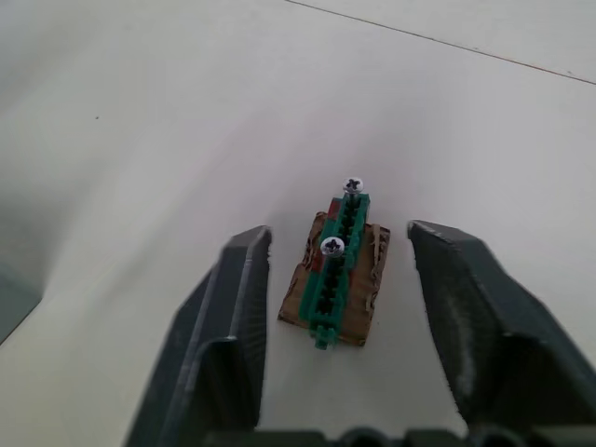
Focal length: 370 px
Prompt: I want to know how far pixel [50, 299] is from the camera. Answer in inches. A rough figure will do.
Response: ~5 inches

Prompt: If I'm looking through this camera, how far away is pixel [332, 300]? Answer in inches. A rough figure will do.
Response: ~4 inches

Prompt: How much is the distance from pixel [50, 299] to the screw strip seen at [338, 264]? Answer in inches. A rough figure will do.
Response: ~4 inches

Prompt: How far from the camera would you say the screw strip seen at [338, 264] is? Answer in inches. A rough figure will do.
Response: ~4 inches

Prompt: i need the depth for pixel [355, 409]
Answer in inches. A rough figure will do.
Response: ~4 inches

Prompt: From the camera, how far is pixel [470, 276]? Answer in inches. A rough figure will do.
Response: ~3 inches

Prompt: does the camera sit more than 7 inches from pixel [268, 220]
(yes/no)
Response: No

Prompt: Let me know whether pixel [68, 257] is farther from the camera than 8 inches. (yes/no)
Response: No

